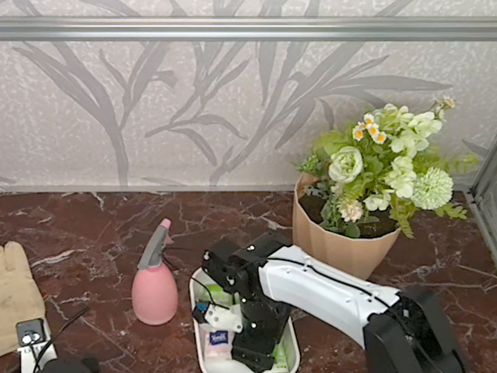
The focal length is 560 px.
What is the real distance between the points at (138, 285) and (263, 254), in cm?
30.8
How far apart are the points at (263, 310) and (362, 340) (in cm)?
23.6
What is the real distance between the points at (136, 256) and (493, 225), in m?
0.788
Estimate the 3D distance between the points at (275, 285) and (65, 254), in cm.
55.2
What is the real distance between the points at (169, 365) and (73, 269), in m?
0.286
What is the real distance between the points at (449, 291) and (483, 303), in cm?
6.2
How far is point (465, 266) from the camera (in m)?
1.107
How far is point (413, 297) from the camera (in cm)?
58.5
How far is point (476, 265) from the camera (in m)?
1.109
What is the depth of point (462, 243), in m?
1.140
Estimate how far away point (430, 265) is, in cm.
110.5
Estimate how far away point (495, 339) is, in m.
0.999
